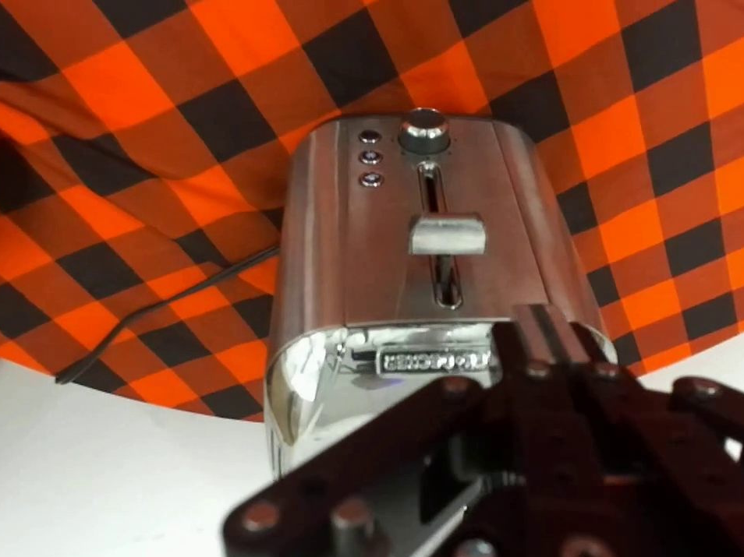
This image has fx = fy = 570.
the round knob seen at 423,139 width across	1 inch
